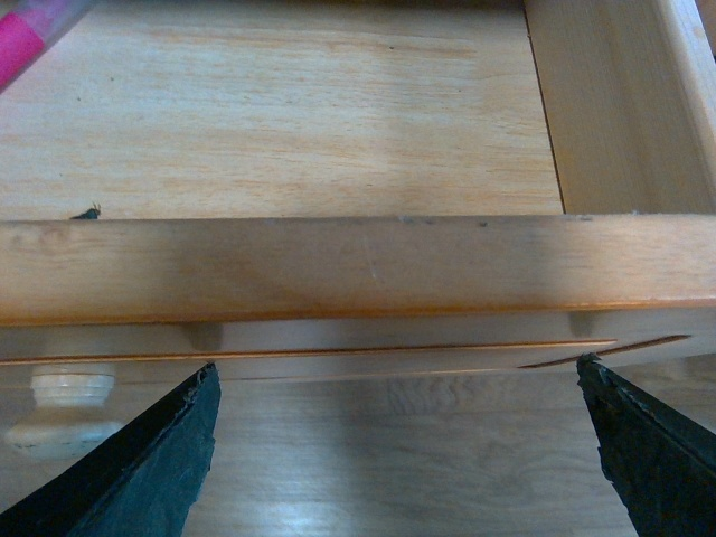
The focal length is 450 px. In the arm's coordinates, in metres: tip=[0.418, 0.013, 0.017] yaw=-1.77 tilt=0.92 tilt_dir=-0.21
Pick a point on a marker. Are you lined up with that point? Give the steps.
Marker: at (28, 38)
Going straight down, the gripper lands at: (393, 373)
Gap right in the picture ≈ -0.158 m
Gap up in the picture ≈ 0.154 m
Picture right, in the arm's axes = (cos(yaw), sin(yaw)) = (cos(-1.77), sin(-1.77)) = (-0.198, -0.980)
Picture up, in the arm's axes = (-sin(yaw), cos(yaw)) = (0.980, -0.198)
Move = gap right × picture right + gap up × picture up = -0.158 × (-0.198, -0.980) + 0.154 × (0.980, -0.198) = (0.182, 0.124) m
New position = tip + move = (0.418, 0.013) + (0.182, 0.124) = (0.600, 0.137) m
Length of the move = √(0.182² + 0.124²) = 0.220 m
Lined up (within 0.02 m)? 0.220 ≥ 0.02, so no
